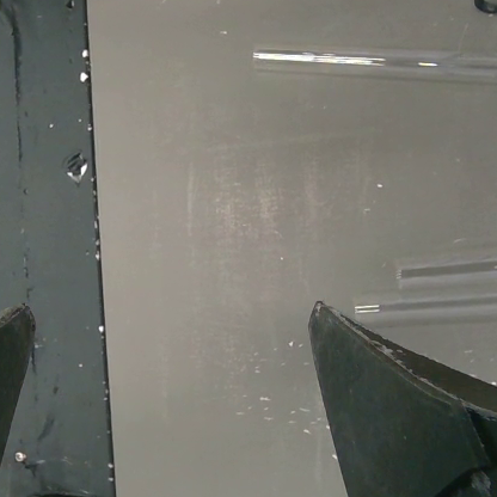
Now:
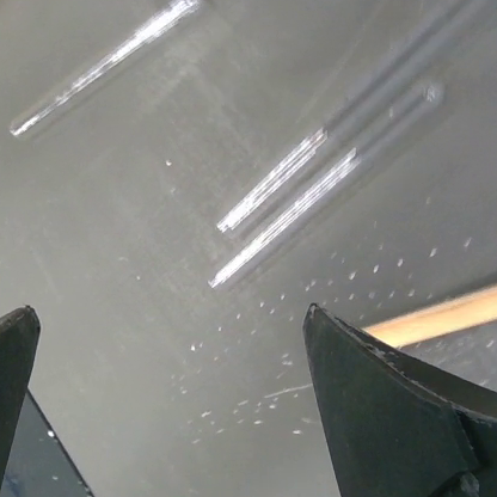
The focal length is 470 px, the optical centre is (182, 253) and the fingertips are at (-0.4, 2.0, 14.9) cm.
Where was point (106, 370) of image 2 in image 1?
[194, 310]
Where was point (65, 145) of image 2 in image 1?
[290, 100]
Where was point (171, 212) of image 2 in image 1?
[352, 225]
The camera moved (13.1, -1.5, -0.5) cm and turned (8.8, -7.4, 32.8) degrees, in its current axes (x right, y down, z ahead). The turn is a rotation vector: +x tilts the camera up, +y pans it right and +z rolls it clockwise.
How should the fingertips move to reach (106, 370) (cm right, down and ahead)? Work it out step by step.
Same point in image 1: (194, 310)
Lens distortion: small
With the camera's turn undone = (194, 310) rotated by (-8.8, 7.4, -32.8) degrees = (305, 349)
Disparity in x = 305 - 106 = 199 px
Pixels from centre = 305 - 182 = 123 px
Depth = (focal length * move right - pixels from centre * move ahead) / disparity = (470 * 13.1 - 123 * (-0.5)) / 199 = (6157 - (-61.5)) / 199 = 6218.5 / 199 = 31.2 cm
Right of the camera = (x - centre x) * depth / focal length = (106 - 182) * 31.2 / 470 = -5.0 cm
Down from the camera = (y - centre y) * depth / focal length = (370 - 253) * 31.2 / 470 = 7.8 cm
From the fingertips = (right, down, depth) - fingertips = (-5.0, 7.8, 31.2) - (-0.4, 2.0, 14.9) = (-4.6, 5.8, 16.3) cm
Between the fingers? no
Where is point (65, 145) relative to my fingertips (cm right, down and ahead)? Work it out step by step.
Same point in image 1: (290, 100)
Lens distortion: small
With the camera's turn undone = (290, 100) rotated by (-8.8, 7.4, -32.8) degrees = (266, 121)
Disparity in x = 266 - 65 = 201 px
Pixels from centre = 266 - 182 = 84 px
Depth = (focal length * move right - pixels from centre * move ahead) / disparity = (470 * 13.1 - 84 * (-0.5)) / 201 = (6157 - (-42)) / 201 = 6199 / 201 = 30.8 cm
Right of the camera = (x - centre x) * depth / focal length = (65 - 182) * 30.8 / 470 = -7.7 cm
Down from the camera = (y - centre y) * depth / focal length = (145 - 253) * 30.8 / 470 = -7.1 cm
From the fingertips = (right, down, depth) - fingertips = (-7.7, -7.1, 30.8) - (-0.4, 2.0, 14.9) = (-7.3, -9.1, 15.9) cm
Between the fingers? no
